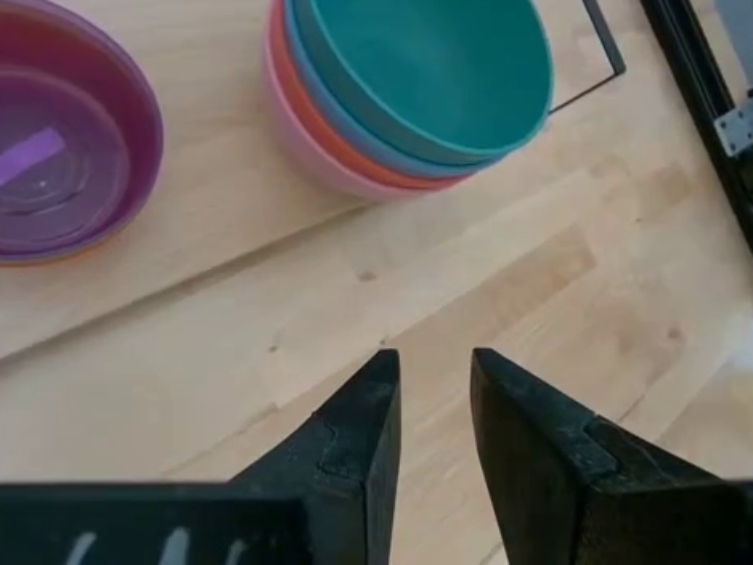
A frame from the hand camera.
What's the remaining forward stroke to the purple bowl seen at [12, 148]?
Options: 151 mm | 78 mm | 563 mm | 292 mm
Answer: 151 mm
lateral offset of the purple bowl seen at [12, 148] from the gripper fingers?
Options: 189 mm to the left | 189 mm to the right
Answer: 189 mm to the left
